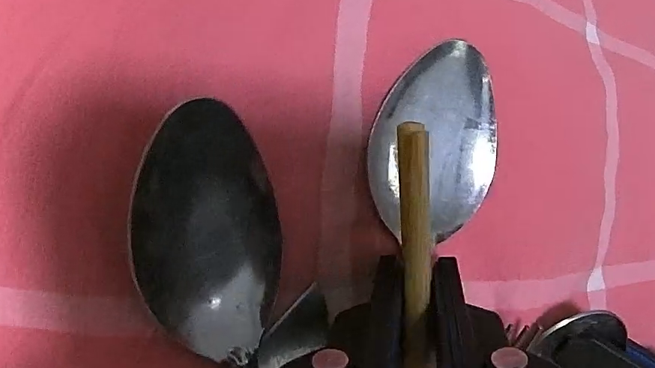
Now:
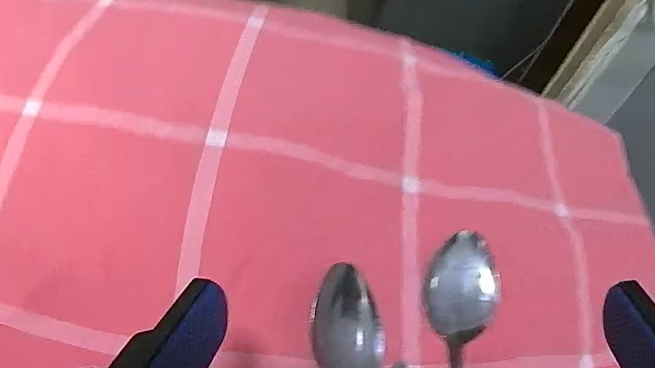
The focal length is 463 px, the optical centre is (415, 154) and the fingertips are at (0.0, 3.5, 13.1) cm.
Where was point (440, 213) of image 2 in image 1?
[412, 2]
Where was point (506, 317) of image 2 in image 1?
[501, 196]
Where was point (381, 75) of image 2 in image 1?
out of view
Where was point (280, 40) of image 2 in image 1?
out of view
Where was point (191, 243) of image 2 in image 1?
out of view
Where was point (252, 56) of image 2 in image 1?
out of view
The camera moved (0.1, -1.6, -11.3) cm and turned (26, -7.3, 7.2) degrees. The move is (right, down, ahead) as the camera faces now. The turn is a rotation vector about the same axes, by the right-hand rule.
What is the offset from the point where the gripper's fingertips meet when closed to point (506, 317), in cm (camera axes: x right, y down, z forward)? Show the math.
In image 1: (501, 196)
Lens distortion: too large to triangulate
Estimated depth ≈ 22.9 cm
Right of the camera ≈ 4.8 cm
Down from the camera ≈ 8.6 cm
Offset = (right, down, depth) - fingertips = (4.8, 8.6, 22.9) - (0.0, 3.5, 13.1) = (4.8, 5.1, 9.8) cm
Between the fingers? no
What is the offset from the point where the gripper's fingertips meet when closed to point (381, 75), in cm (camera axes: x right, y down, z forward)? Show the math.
In image 1: out of view, so can't triangulate
Estimated depth ≈ 29.2 cm
Right of the camera = (x - centre x) * depth / focal length = (381 - 415) * 29.2 / 463 = -2.1 cm
Down from the camera = (y - centre y) * depth / focal length = (75 - 154) * 29.2 / 463 = -5.0 cm
Offset = (right, down, depth) - fingertips = (-2.1, -5.0, 29.2) - (0.0, 3.5, 13.1) = (-2.1, -8.5, 16.1) cm
Between the fingers? no
